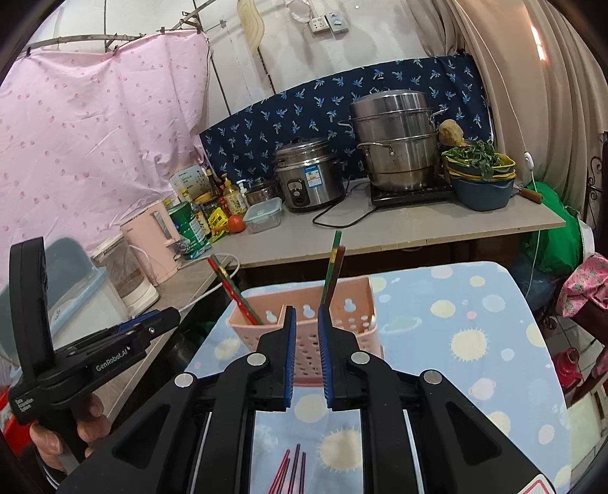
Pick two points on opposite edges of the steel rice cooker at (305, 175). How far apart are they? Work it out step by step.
True size: about 24.0 cm
Opposite edges: (280, 183), (340, 164)
Size in the image = sqrt((340 - 280)^2 + (183 - 164)^2) = 63 px
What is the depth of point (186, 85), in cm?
86.1
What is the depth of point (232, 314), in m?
0.305
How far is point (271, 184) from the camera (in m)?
1.060
